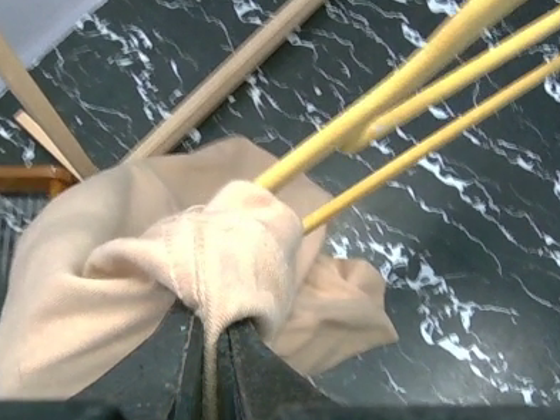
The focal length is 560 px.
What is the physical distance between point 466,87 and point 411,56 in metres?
0.066

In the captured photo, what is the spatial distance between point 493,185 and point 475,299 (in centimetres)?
11.7

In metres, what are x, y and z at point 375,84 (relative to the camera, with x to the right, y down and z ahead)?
(0.099, -0.131, 0.607)

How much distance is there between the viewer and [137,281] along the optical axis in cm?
13.4

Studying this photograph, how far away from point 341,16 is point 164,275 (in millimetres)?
564

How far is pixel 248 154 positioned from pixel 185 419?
46.8 centimetres

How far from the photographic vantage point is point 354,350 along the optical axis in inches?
20.22

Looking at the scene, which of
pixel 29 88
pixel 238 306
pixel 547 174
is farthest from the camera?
pixel 547 174

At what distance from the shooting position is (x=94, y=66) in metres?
0.601

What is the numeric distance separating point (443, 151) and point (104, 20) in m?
0.394

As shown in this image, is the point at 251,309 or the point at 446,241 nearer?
the point at 251,309

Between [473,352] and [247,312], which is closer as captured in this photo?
[247,312]

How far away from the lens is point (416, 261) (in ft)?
1.804

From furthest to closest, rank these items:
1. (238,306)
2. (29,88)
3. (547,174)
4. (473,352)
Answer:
(547,174)
(473,352)
(29,88)
(238,306)

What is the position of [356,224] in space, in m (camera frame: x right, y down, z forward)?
(0.074, 0.014, 0.558)

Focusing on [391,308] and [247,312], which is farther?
[391,308]

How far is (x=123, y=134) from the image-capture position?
577 millimetres

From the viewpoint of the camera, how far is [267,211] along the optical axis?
13.8cm

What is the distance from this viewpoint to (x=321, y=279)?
510 mm

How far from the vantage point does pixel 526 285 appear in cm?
54.8

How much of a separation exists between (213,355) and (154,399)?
3.9cm

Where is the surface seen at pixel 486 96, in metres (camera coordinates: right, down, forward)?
(0.212, -0.117, 0.607)

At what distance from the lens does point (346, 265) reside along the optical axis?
1.734 ft
